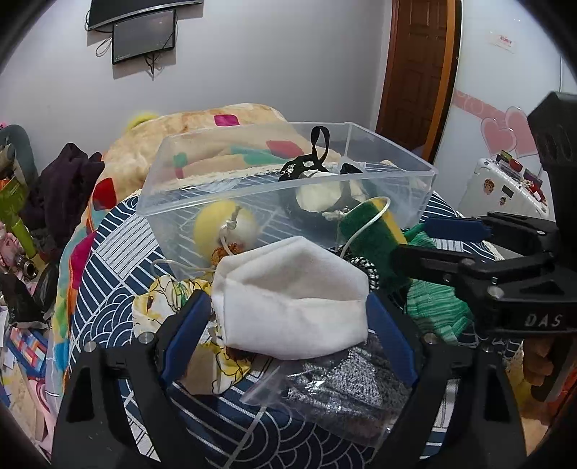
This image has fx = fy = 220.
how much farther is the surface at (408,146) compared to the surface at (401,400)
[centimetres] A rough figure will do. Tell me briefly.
It's 169 cm farther away.

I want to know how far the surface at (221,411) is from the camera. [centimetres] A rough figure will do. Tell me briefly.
The camera is 9 cm from the surface at (221,411).

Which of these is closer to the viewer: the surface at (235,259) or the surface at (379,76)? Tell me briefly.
It's the surface at (235,259).

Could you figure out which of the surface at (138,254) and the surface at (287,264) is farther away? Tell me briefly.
That's the surface at (138,254).

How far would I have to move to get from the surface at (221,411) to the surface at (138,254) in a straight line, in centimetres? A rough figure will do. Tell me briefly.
It comes to 15 cm.

